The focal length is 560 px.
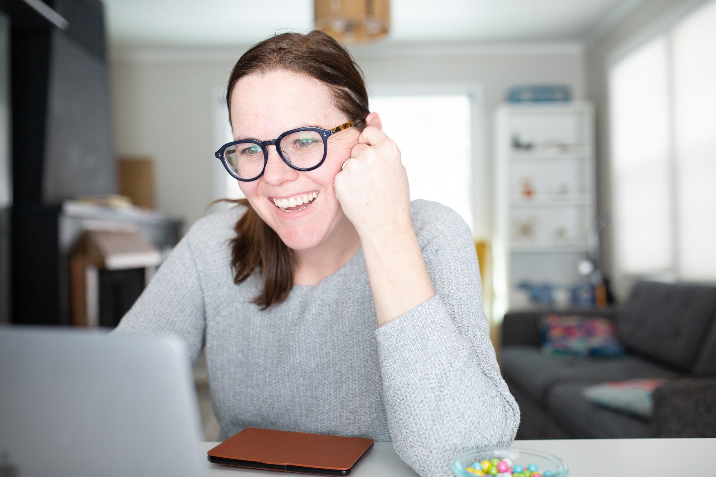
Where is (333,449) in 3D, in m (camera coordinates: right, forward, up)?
(-0.03, 0.76, -0.28)

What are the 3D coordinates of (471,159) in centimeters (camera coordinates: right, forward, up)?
(104, 520, 73)

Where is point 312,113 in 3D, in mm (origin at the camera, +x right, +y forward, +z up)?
(-72, 892, 198)

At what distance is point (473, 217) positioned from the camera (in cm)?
517

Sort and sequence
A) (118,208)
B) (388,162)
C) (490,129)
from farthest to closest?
1. (490,129)
2. (118,208)
3. (388,162)

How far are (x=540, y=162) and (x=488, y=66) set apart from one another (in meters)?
1.05

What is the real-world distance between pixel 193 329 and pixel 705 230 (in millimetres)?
3203

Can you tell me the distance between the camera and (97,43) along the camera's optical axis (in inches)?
153

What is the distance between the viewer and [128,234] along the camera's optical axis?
147 inches

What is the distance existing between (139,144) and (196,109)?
0.62m

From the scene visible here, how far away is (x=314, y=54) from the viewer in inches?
36.6

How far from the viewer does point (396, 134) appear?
17.3 ft

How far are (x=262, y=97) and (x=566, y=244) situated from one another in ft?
14.3

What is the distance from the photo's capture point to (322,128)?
896 mm

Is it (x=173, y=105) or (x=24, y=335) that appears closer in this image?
(x=24, y=335)

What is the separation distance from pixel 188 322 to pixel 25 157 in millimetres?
2674

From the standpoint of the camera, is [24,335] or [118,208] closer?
[24,335]

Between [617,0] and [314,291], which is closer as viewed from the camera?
[314,291]

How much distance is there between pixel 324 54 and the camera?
94 cm

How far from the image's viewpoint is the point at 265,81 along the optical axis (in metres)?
0.89

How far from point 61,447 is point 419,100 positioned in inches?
201

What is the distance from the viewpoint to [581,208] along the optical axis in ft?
16.0

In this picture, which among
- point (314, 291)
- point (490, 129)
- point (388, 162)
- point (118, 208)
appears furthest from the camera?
point (490, 129)
